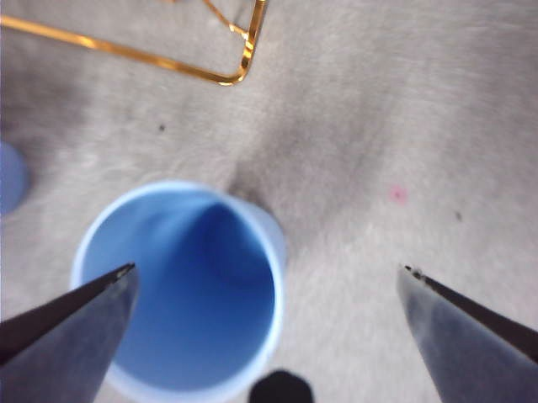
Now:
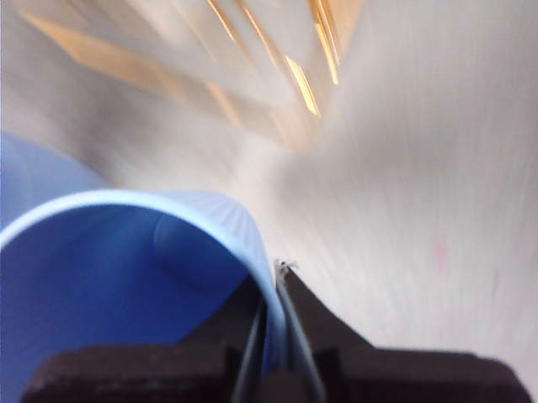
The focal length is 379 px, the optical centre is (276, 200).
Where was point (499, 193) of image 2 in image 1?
[450, 103]
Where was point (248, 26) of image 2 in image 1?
out of view
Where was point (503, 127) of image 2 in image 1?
[448, 25]
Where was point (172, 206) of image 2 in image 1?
moved
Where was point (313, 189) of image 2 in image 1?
[242, 126]
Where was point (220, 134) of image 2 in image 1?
[123, 72]
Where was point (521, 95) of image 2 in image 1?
out of view
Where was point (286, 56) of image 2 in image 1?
out of view
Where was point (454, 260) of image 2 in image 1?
[406, 186]
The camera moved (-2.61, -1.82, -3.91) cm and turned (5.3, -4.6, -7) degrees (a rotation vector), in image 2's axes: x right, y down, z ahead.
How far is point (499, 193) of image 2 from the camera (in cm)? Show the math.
Same point in image 1: (450, 103)
Lens distortion: small
Corrected for the turn = (450, 103) rotated by (-5.3, 4.6, 7) degrees = (494, 160)
Disparity in y = 160 - 193 = -33 px
Pixels from centre = 160 - 200 = -40 px
Depth = (focal length * move down - pixels from centre * move ahead) / disparity = (379 * (-1.82) - (-40) * (-3.91)) / (-33) = (-689.78 - 156.4) / (-33) = -846.18 / (-33) = 25.6 cm
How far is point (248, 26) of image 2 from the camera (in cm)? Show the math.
Same point in image 1: out of view, so can't triangulate
Depth ≈ 30.6 cm
